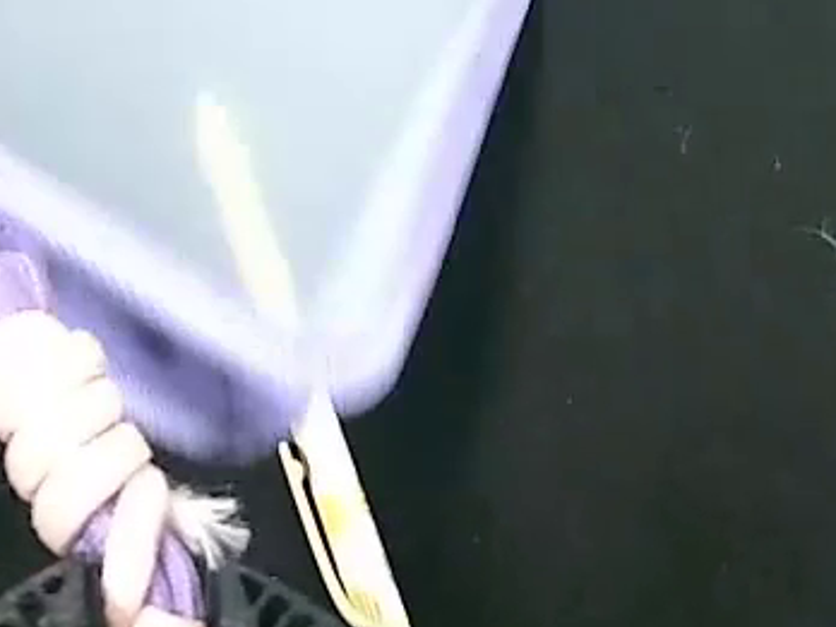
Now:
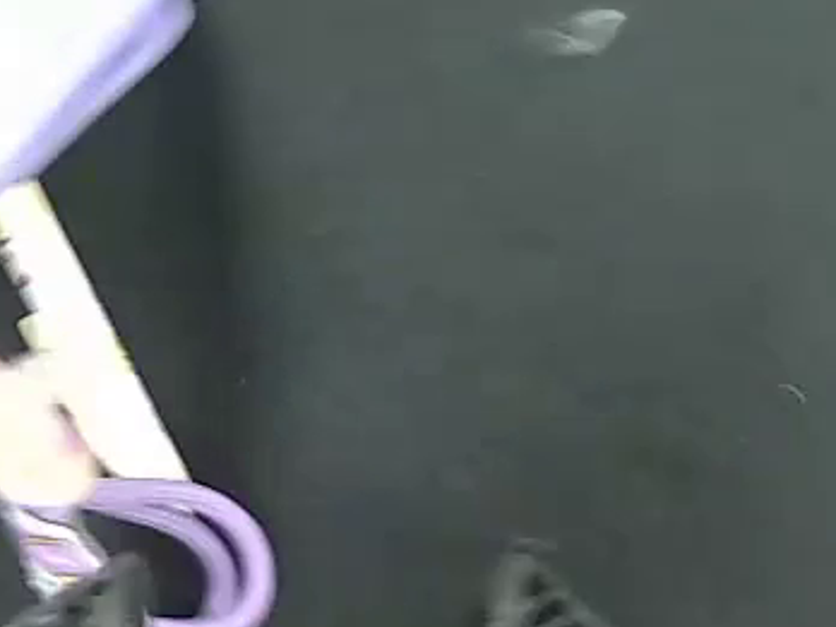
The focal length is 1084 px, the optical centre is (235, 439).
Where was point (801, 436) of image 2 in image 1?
out of view
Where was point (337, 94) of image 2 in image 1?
[602, 278]
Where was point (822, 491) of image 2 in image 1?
out of view
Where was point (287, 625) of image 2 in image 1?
out of view
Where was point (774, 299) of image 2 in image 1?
out of view
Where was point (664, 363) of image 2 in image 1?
out of view
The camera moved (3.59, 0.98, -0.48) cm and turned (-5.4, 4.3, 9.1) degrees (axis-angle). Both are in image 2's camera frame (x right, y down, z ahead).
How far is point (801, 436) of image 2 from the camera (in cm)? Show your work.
In image 1: out of view, so can't triangulate
Depth by eye: about 27.6 cm
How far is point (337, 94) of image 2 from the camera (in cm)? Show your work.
In image 1: (602, 278)
Lens distortion: small
Corrected for the turn = (602, 278) rotated by (5.4, -4.3, -9.1) degrees = (482, 127)
Parallax in x = 482 - 337 = 145 px
Pixels from centre = 482 - 235 = 247 px
Depth = (focal length * move right - pixels from centre * move ahead) / parallax = (1084 * 3.59 - 247 * (-0.48)) / 145 = (3891.56 - (-118.56)) / 145 = 4010.12 / 145 = 27.7 cm
